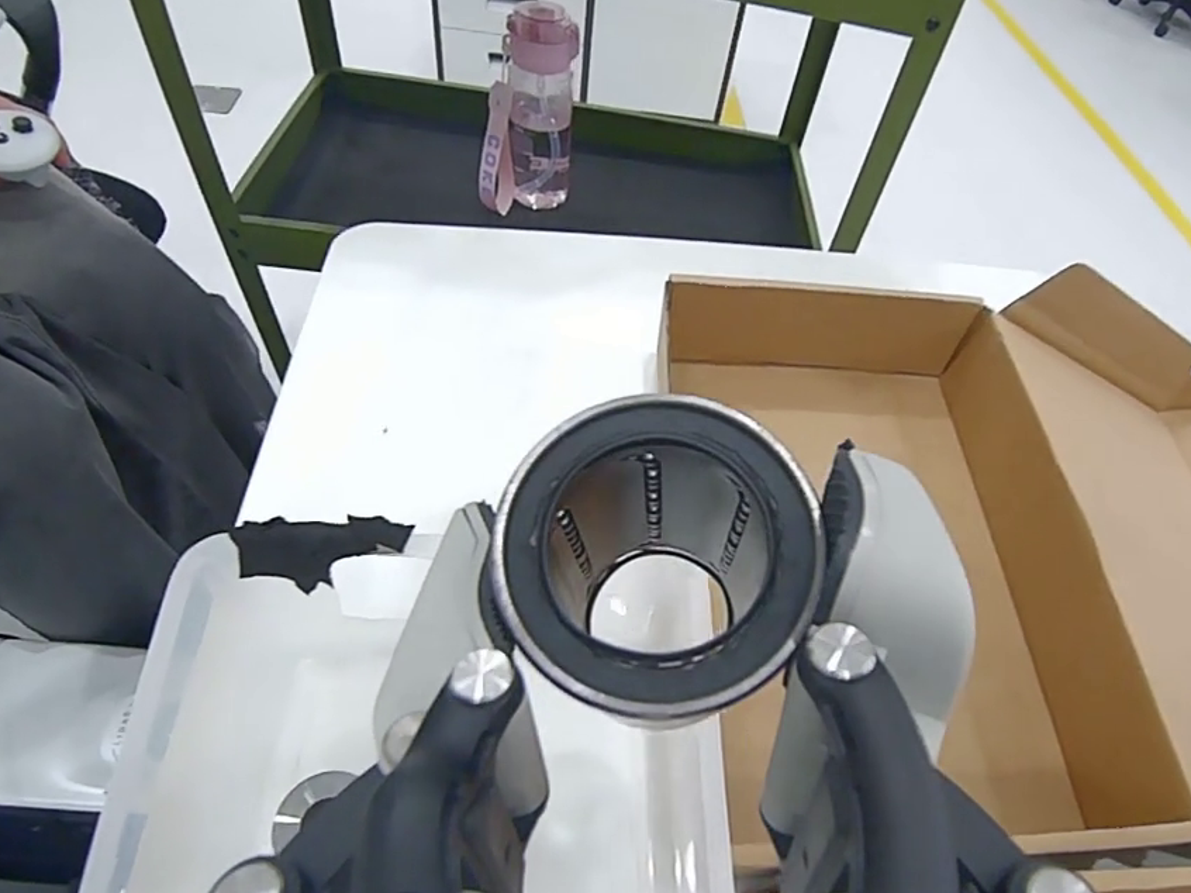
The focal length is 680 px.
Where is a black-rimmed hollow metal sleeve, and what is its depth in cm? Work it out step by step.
Position in the image: (665, 682)
Endpoints: (589, 704), (728, 407)
Size in the image = √((728 - 589)² + (704 - 407)²) = 328 px
Actual size ≈ 5.3 cm
Depth = focal length · actual size / size in the image = 680 · 5.3 / 328 = 11.0 cm
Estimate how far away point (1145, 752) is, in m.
0.292
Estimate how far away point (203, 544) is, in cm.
24.6
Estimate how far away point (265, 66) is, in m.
1.748
